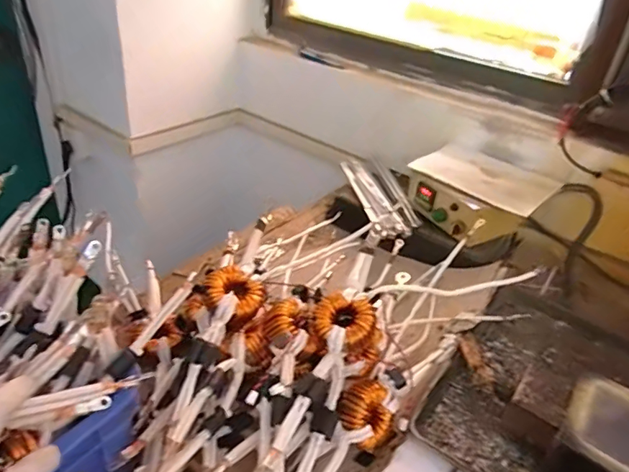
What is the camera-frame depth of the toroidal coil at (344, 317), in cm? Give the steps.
Edges: (312, 321), (376, 321)
Physical size across the line of sight ≈ 8.3 cm
Size in pixels = 376 − 312 = 64 px
Focal length ≈ 470 px
Distance = focal length × physical size / size in pixels = 470 × 8.3 / 64 = 61.0 cm
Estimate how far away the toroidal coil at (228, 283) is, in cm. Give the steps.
Edges: (207, 274), (255, 315)
Physical size across the line of sight ≈ 8.5 cm
Size in pixels = √((255 − 207)² + (315 − 274)²) = 63 px
Distance = focal length × physical size / size in pixels = 470 × 8.5 / 63 = 63.4 cm
